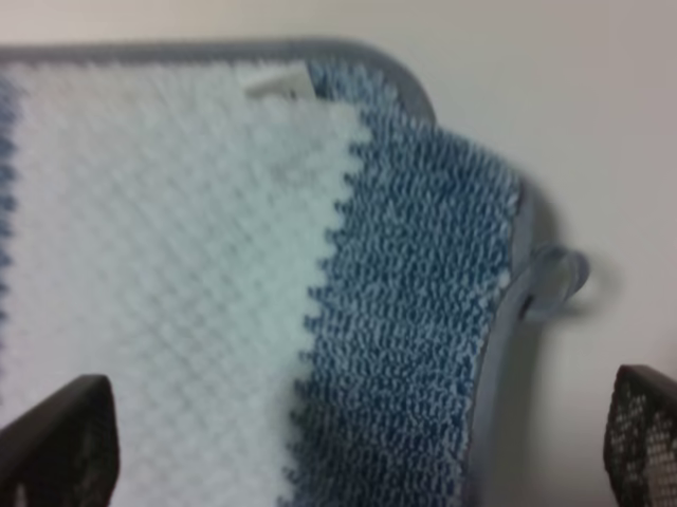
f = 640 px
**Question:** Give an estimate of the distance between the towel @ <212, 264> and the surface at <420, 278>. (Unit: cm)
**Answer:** Looks like 5.8 centimeters.

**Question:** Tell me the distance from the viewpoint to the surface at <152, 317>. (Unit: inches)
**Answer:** About 7.2 inches.

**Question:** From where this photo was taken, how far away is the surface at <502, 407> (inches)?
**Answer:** 8.1 inches from the camera.

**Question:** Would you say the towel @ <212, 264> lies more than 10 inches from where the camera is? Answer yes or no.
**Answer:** no

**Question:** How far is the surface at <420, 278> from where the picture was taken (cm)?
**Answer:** Close to 17.1 centimeters.

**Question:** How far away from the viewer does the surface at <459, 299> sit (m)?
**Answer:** 0.170 meters, roughly.

